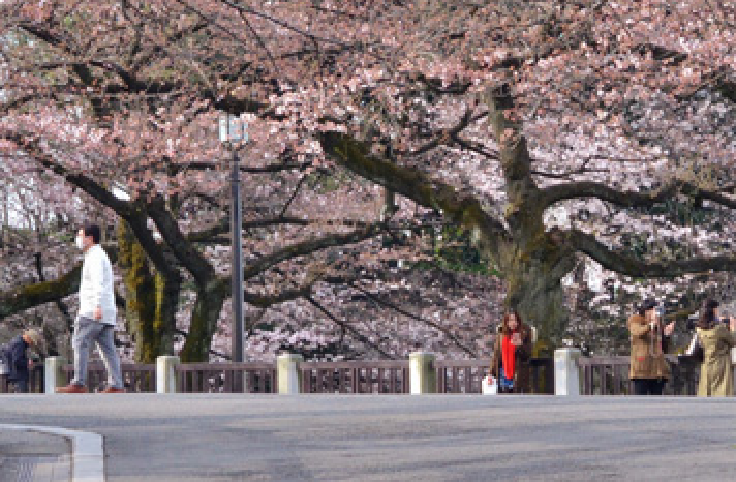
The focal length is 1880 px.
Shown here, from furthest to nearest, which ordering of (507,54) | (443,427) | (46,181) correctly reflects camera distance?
(46,181) > (507,54) > (443,427)

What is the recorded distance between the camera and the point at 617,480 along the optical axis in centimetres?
1051

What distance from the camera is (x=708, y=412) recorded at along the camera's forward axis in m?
14.8

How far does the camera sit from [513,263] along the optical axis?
27.6 m

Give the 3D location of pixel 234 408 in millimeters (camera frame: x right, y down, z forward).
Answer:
(-1199, 1504, 17034)

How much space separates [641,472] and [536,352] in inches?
609

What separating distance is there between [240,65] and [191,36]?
1041mm

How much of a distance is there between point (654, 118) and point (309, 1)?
945 centimetres

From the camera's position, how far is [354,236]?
32237 millimetres

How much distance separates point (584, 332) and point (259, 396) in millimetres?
17283

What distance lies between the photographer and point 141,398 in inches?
770

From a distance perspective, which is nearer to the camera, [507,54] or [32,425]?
[32,425]

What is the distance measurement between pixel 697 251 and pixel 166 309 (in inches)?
382

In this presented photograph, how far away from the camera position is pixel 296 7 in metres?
25.0

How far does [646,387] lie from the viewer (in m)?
23.9

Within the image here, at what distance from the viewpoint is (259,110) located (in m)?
25.6

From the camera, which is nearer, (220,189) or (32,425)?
(32,425)

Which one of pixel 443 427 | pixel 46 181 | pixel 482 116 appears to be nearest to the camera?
pixel 443 427

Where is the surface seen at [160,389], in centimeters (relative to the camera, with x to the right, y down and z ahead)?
(-301, 216, 2748)

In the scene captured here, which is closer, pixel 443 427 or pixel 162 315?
pixel 443 427

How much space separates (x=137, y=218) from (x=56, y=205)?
5982 mm

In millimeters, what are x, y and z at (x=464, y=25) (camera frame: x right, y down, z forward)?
(1235, -2761, 24011)

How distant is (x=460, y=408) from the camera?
16.2 m
